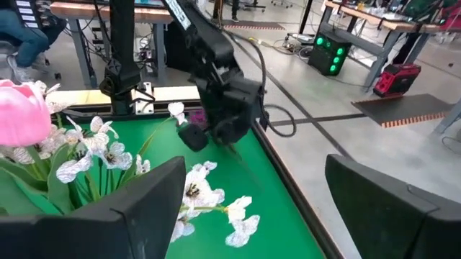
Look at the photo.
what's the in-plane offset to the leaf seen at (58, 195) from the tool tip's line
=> Adjust 7.1 inches to the left and 3.4 inches down.
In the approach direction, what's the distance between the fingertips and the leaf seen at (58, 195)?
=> Approximately 3.7 inches.
